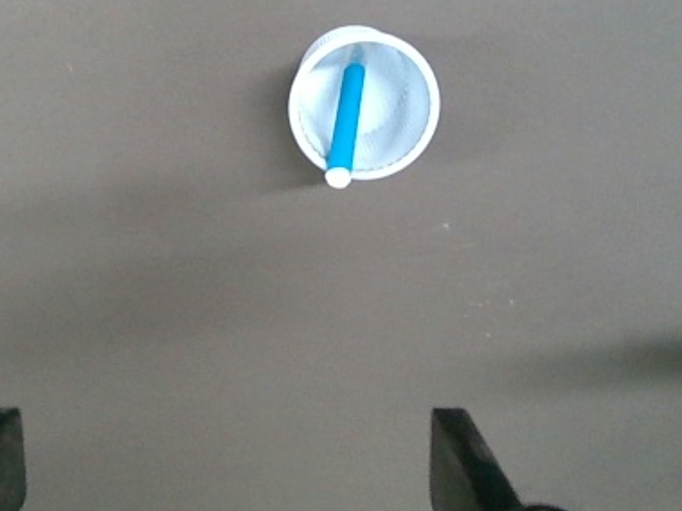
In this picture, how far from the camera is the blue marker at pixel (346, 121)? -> 434 mm
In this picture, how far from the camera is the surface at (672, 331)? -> 607 mm
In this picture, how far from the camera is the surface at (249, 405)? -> 605 mm
